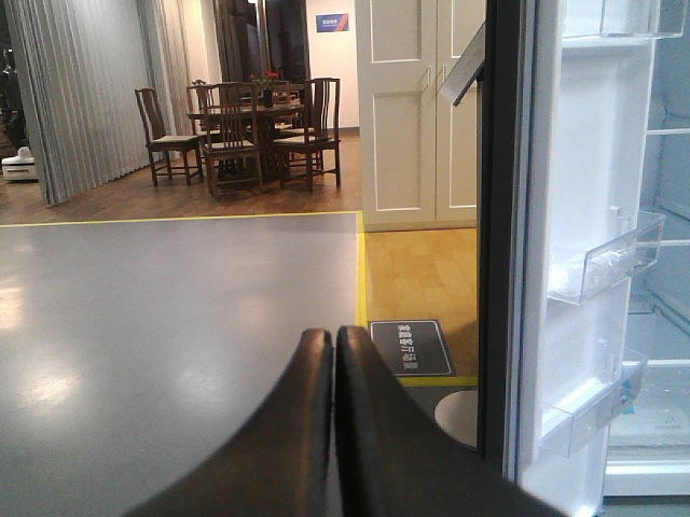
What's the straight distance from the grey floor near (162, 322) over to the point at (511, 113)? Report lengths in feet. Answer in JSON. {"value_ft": 6.6}
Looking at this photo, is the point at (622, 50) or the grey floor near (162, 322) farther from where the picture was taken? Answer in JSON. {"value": "grey floor near (162, 322)"}
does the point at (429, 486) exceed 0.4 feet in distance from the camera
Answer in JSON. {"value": false}
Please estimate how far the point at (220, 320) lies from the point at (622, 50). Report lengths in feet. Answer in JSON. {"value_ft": 6.4}
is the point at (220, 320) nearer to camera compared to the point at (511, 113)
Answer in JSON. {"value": false}
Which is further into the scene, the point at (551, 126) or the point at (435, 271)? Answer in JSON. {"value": "point at (435, 271)"}
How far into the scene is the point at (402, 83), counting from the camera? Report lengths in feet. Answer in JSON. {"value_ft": 11.1}
